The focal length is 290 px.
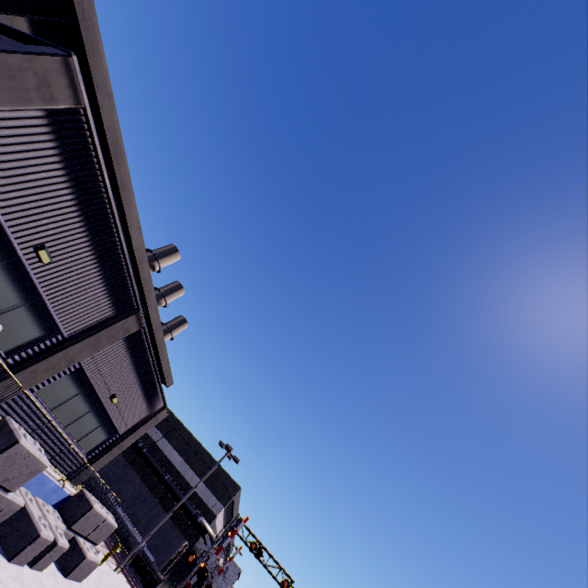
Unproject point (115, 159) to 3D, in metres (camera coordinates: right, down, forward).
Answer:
(-9.16, -6.90, 15.08)

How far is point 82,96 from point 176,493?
1408 inches

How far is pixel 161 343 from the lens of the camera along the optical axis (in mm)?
25297

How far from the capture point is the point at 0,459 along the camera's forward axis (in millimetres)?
7398

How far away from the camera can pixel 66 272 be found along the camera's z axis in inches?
352

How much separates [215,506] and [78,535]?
23325 mm

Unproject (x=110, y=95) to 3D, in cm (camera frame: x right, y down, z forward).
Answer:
(-844, -916, 1354)

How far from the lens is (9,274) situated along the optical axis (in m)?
7.93

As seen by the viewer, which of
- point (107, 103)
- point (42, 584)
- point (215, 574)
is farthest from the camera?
point (215, 574)

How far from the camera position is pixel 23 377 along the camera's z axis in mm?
9367

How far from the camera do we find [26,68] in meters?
6.02

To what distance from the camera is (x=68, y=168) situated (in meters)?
7.62

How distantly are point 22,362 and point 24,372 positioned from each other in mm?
325

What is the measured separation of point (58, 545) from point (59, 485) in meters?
2.18

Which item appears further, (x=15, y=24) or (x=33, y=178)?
(x=15, y=24)

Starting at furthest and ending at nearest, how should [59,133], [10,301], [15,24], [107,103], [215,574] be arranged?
1. [215,574]
2. [107,103]
3. [15,24]
4. [10,301]
5. [59,133]

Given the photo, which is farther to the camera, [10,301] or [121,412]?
[121,412]

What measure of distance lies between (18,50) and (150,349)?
34.8ft

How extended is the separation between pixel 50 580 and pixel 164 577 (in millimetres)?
21665

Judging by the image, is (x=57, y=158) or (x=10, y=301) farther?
(x=10, y=301)

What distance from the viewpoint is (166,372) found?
92.3 feet

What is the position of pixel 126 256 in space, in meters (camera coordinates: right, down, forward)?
(-5.67, -1.26, 9.94)

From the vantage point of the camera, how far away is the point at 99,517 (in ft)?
41.4
